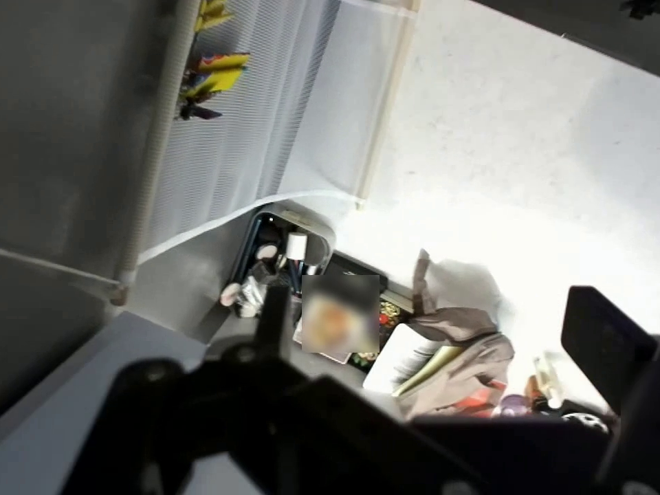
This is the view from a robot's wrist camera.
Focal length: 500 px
Query: Estimate depth: point (354,255).
Result: ~35.6 inches
Query: Is point (161,147) at less than 7 inches from the camera? Answer yes or no.
Result: no
Query: What's the depth to point (646,372)?
Result: ~4.0 inches
Query: Is point (255,108) more remote from the camera than point (362,383)? Answer yes or no.
Result: no
Query: the camera and point (446,199) less than 60 inches apart? Answer yes or no.
Result: yes
Query: Give the depth of point (135,209) relative to the camera.
Result: ~15.4 inches
